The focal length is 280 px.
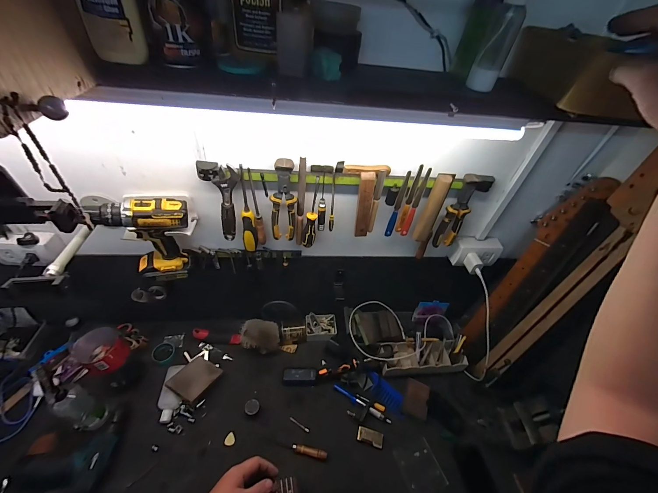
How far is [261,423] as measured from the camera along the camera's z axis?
794 millimetres

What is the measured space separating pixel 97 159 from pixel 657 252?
33.48 inches

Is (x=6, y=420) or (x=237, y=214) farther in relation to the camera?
(x=6, y=420)

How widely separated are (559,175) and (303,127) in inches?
24.43

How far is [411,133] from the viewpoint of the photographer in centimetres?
67.8

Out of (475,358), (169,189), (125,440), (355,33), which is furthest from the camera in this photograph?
(475,358)

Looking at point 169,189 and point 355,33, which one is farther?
point 169,189

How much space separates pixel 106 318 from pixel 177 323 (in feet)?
1.084

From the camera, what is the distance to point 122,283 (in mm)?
1098

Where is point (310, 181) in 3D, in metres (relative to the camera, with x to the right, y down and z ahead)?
(-0.039, -0.139, 0.605)

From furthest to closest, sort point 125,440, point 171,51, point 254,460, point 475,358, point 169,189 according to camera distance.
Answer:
point 475,358
point 125,440
point 169,189
point 254,460
point 171,51

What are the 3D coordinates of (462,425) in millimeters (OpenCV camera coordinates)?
(396, 531, 843)

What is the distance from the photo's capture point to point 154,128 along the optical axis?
0.527 metres

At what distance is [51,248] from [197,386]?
0.503 m

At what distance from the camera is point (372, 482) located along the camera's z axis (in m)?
0.729

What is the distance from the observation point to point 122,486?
2.212 ft

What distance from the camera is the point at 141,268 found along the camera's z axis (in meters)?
0.671

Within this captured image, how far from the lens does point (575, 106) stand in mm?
393

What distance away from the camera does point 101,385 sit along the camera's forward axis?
773 mm

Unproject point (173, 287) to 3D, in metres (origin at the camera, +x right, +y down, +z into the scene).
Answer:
(-0.542, 0.144, 0.992)

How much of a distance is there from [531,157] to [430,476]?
818 millimetres

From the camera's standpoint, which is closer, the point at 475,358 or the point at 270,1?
the point at 270,1

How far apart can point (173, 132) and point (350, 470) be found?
2.933 feet
